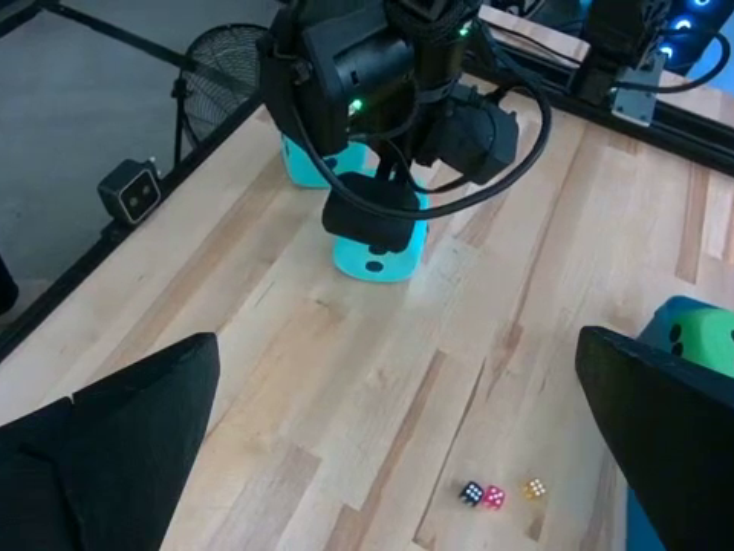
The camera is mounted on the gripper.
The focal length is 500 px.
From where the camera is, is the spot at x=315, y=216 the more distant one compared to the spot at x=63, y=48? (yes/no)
no
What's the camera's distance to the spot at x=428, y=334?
468 mm
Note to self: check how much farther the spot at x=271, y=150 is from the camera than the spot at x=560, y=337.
92 mm
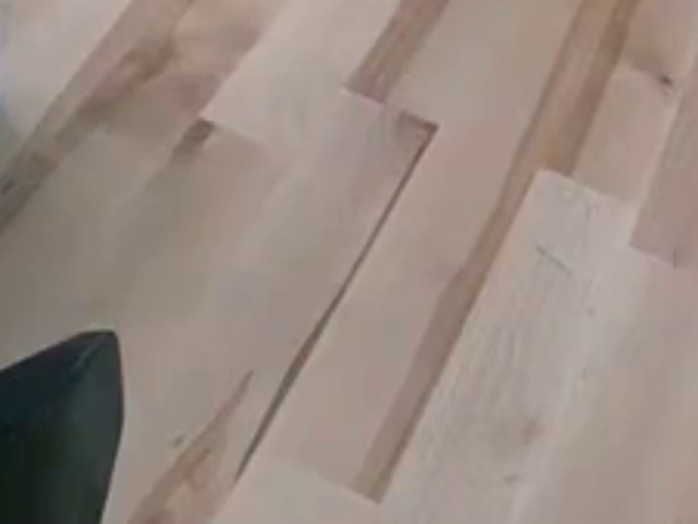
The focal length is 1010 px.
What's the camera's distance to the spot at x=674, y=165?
408 mm
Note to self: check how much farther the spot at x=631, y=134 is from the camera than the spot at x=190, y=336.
66 mm
